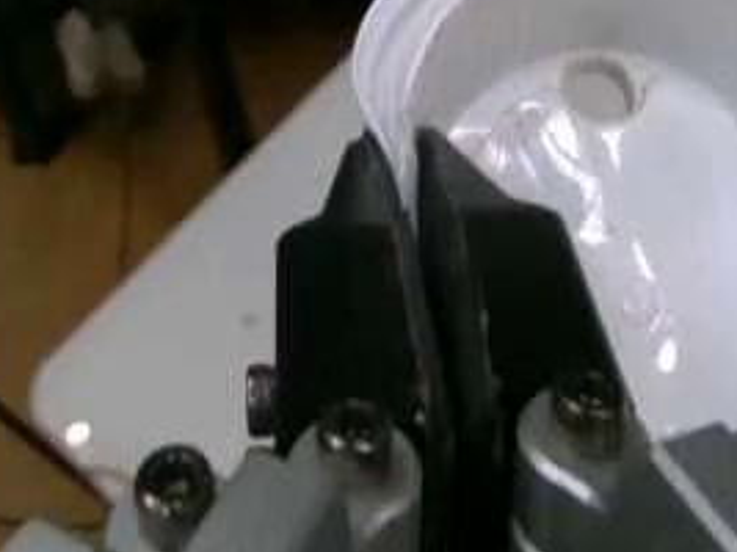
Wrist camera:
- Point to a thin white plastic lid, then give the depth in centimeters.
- (x=730, y=161), 17 cm
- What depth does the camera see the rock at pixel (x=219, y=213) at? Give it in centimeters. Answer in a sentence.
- The camera can't see the rock from here.
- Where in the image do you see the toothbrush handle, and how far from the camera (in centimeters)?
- I can't spot any toothbrush handle.
